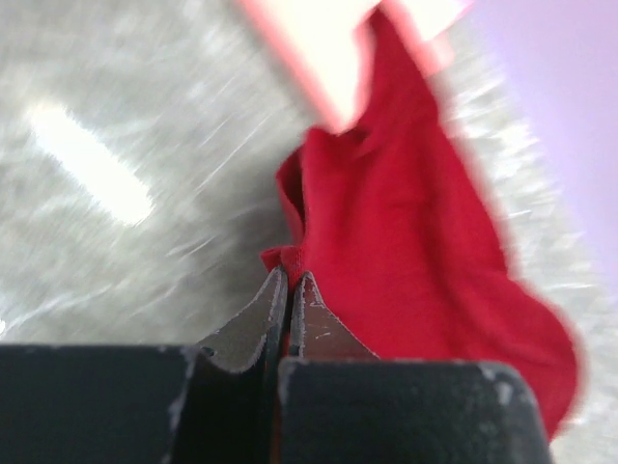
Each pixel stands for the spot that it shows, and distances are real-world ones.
The estimated distance from point (411, 371) to point (28, 72) is 34.0 cm.
From the viewpoint of this photo, point (411, 371) is 3.3 cm away.
The z-distance from the camera to point (188, 218) is 33.2 cm.
Point (508, 338) sits 48.4 cm from the camera.
